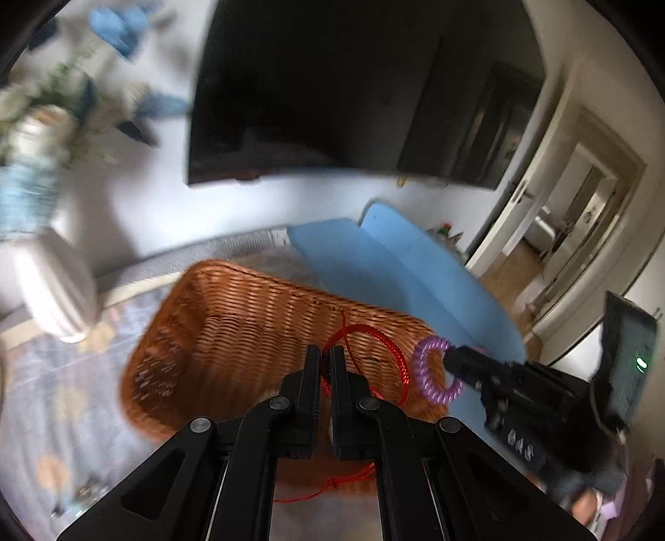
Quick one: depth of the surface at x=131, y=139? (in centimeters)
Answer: About 18.6cm
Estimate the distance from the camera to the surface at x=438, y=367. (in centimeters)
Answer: About 23.5cm
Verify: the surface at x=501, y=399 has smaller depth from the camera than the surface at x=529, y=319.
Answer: Yes
